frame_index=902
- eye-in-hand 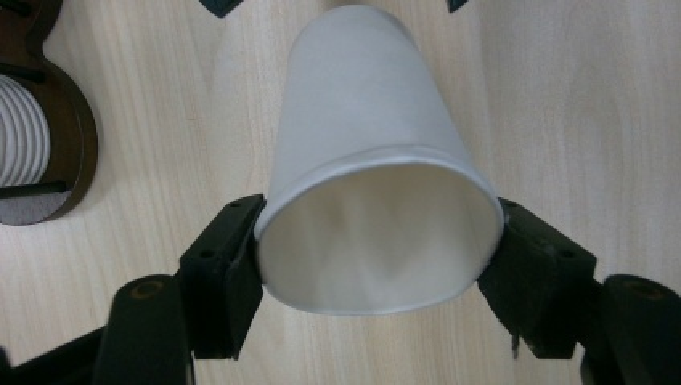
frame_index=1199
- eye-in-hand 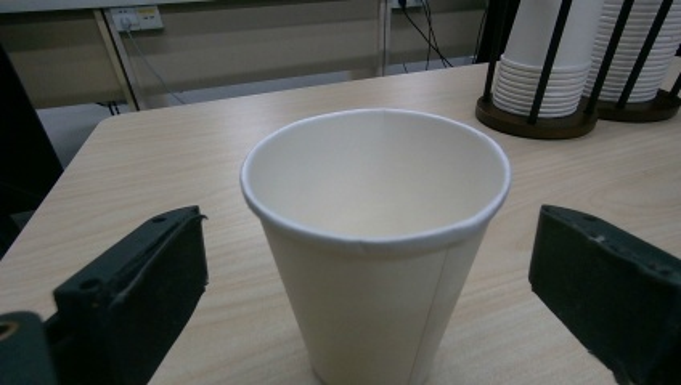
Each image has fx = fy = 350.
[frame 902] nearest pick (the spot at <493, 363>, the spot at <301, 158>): the spot at <301, 158>
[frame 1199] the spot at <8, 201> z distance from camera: 100.2 cm
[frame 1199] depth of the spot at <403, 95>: 41.5 cm
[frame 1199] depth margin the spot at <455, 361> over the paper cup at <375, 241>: 6.7 cm
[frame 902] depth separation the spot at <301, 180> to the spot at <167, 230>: 14.7 cm
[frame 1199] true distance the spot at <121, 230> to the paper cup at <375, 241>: 20.5 cm
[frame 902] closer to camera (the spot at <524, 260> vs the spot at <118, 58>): the spot at <524, 260>
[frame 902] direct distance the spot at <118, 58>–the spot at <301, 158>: 19.6 cm
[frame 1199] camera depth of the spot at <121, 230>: 21.8 cm
